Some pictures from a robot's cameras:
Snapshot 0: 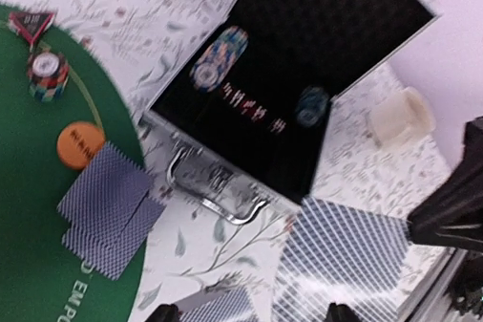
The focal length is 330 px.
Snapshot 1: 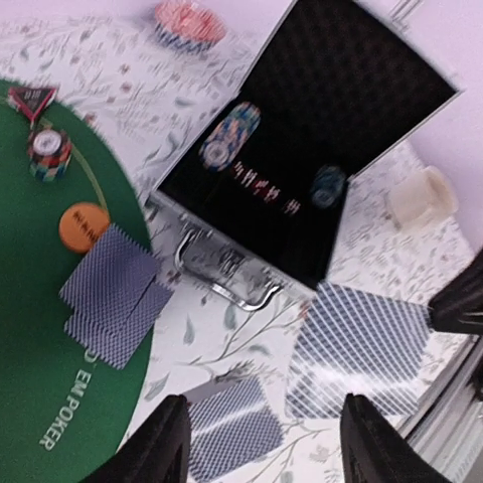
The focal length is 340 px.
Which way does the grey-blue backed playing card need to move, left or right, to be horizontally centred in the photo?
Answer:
left
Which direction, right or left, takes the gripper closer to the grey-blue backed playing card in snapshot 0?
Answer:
right
